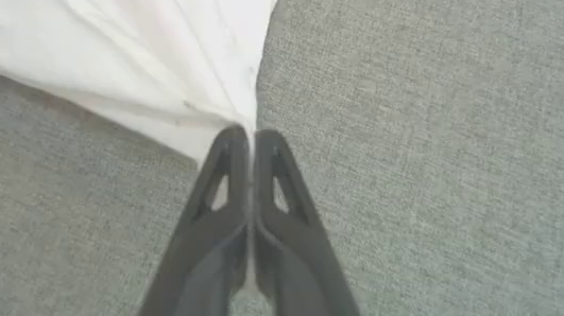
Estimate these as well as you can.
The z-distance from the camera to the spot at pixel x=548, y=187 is 18.5cm.
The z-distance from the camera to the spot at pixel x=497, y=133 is 19.1cm.
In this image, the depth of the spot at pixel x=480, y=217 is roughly 18.0cm.
